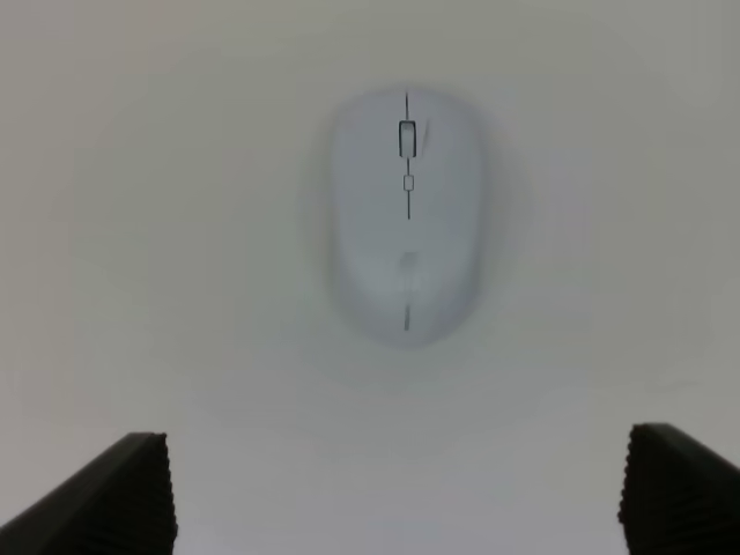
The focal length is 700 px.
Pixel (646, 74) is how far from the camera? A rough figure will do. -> 29 cm
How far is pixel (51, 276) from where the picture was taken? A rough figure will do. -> 27 cm
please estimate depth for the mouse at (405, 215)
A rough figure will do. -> 28 cm
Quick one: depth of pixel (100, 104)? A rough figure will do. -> 28 cm
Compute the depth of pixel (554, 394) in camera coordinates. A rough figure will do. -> 28 cm
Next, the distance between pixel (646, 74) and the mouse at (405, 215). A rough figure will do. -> 12 cm
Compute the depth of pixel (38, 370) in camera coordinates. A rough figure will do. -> 27 cm
